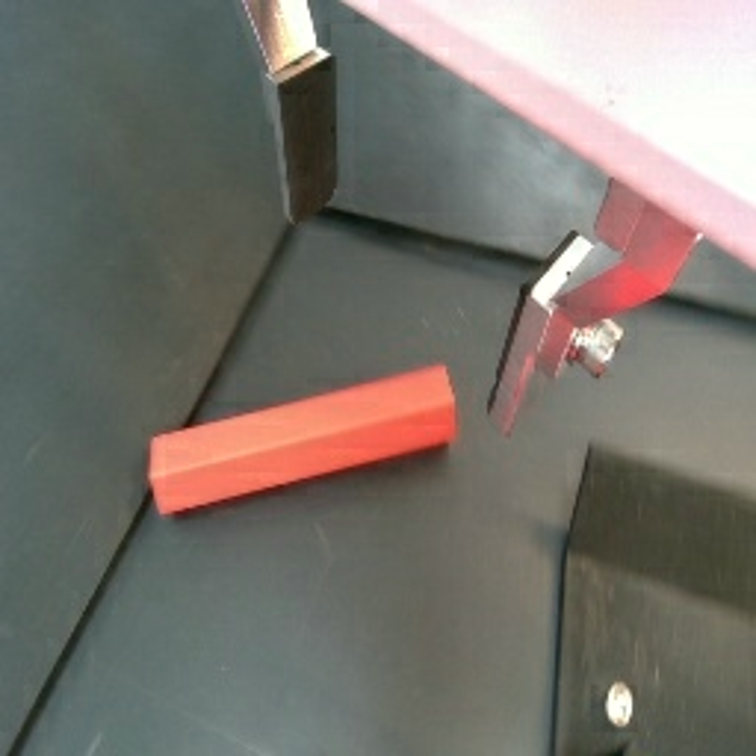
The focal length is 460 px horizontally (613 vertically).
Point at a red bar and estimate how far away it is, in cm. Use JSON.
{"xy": [406, 414], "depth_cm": 22.9}
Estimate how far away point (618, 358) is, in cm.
27.7
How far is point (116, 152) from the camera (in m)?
0.251
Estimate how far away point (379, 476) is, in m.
0.246
